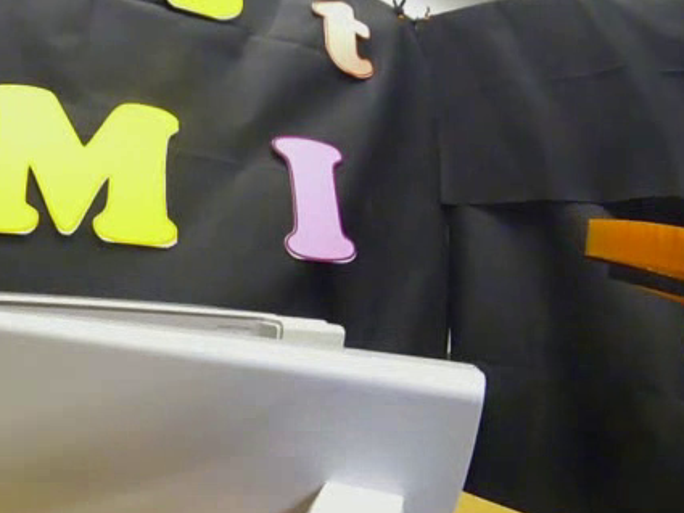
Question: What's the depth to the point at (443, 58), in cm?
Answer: About 135.8 cm from the camera.

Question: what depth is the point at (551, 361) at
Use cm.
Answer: About 114.6 cm from the camera.

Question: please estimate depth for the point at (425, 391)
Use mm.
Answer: 126 mm or so.

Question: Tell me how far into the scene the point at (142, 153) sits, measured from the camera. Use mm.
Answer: The depth is 788 mm.

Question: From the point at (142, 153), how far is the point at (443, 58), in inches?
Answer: Somewhere around 37.9 in.

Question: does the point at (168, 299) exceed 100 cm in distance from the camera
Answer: no

